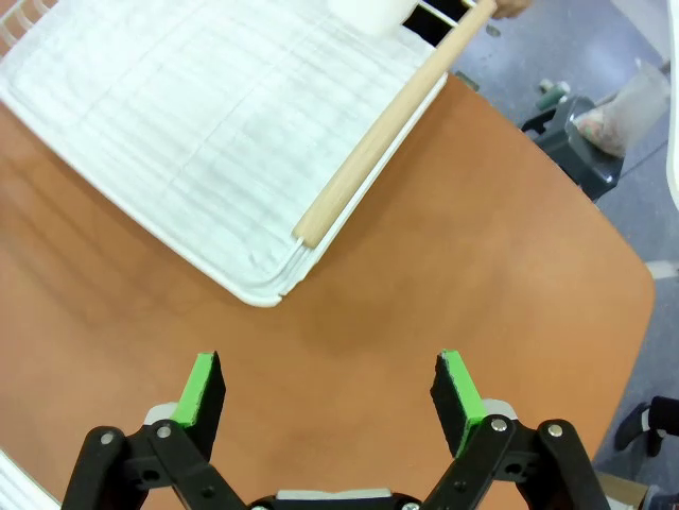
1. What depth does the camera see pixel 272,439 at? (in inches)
Approximately 11.9 inches
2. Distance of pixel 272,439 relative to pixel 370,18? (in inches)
Approximately 15.7 inches
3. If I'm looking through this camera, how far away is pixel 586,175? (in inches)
Approximately 34.0 inches
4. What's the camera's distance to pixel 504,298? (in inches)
Approximately 13.9 inches
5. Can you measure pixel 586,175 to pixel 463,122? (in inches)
Approximately 28.7 inches
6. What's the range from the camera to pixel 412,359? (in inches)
Approximately 13.0 inches
